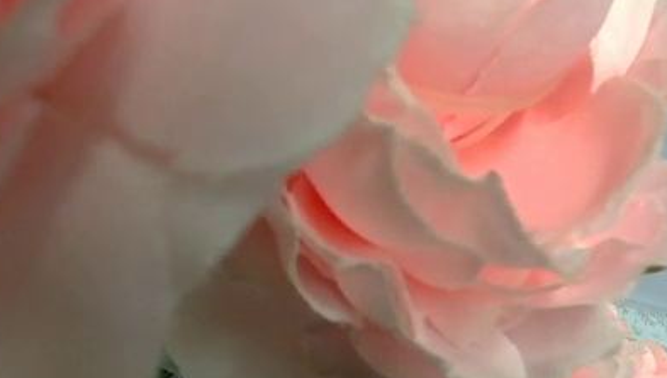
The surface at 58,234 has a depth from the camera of 54 millimetres.
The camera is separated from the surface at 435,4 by 69 millimetres.
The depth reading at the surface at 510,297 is 75 millimetres.
